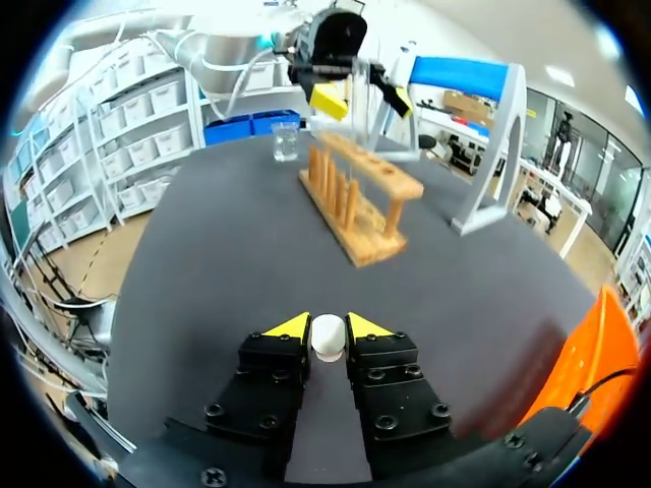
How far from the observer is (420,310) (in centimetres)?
18.3

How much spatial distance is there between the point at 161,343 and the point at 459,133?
224.3cm

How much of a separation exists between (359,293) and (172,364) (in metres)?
0.194

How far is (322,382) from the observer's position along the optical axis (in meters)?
0.135

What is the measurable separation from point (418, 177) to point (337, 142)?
8.76 inches

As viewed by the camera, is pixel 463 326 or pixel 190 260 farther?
pixel 190 260

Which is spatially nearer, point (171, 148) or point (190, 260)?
point (190, 260)

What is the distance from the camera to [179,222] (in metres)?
0.285

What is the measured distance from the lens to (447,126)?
1.649 metres

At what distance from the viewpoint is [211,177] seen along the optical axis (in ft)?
1.359

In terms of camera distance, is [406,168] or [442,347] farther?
[406,168]

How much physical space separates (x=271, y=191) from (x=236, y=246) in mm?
141

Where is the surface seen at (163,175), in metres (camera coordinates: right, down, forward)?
(-1.684, -0.629, 1.619)

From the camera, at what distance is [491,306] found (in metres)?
0.178

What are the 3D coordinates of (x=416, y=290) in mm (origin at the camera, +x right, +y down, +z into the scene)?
(88, 54, 202)

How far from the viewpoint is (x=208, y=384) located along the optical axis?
0.398ft

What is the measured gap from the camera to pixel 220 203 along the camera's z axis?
12.82 inches

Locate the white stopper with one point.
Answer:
(328, 339)
